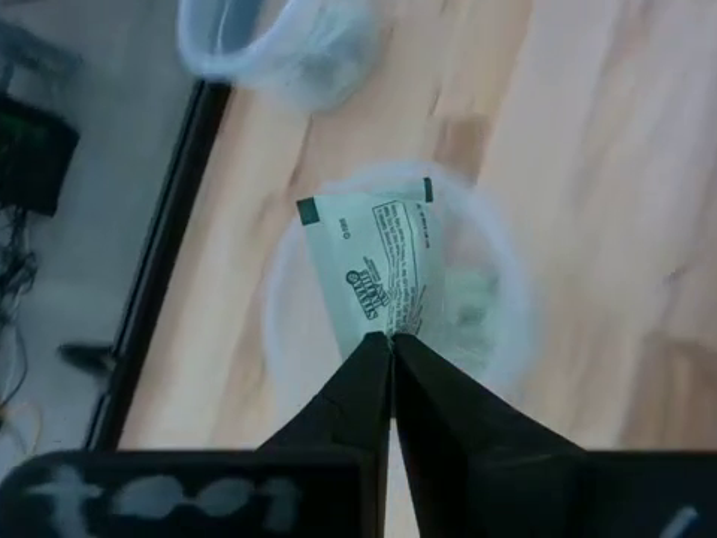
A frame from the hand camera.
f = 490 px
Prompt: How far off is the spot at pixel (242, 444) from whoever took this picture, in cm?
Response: 30.7cm, roughly.

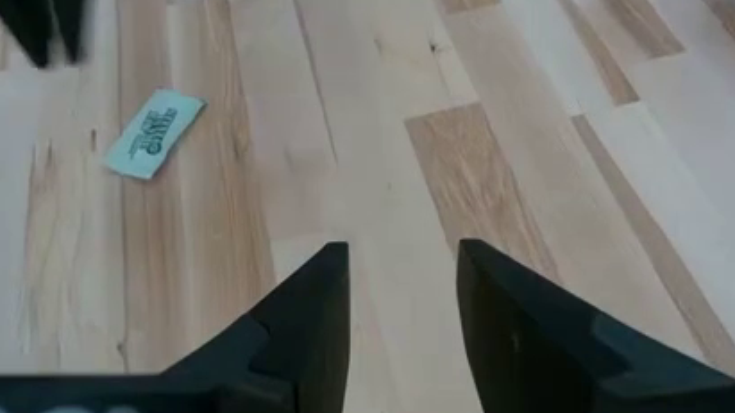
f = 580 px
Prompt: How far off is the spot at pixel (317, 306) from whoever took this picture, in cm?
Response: 7.8cm, roughly.

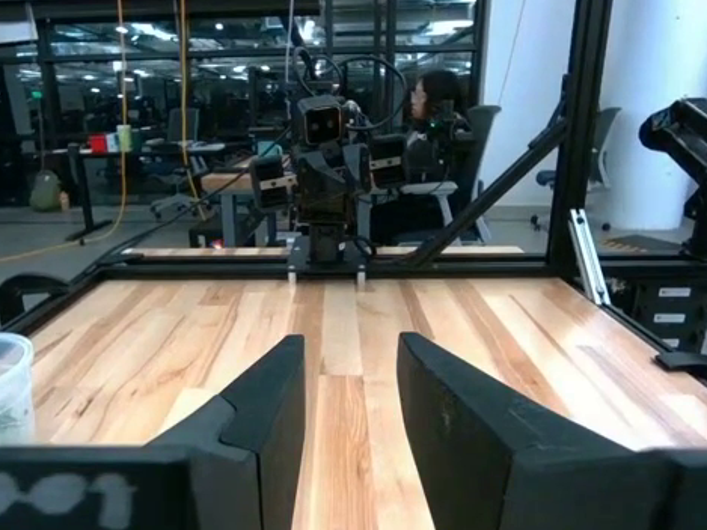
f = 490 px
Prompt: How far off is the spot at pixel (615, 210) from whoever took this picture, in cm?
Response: 442.1cm, roughly.

